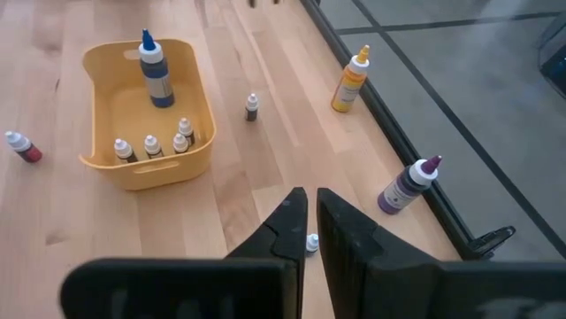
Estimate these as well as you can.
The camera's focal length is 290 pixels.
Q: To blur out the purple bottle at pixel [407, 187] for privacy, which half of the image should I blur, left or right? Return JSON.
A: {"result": "right"}
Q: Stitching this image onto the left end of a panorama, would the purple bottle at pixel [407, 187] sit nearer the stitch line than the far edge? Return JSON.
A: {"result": "yes"}
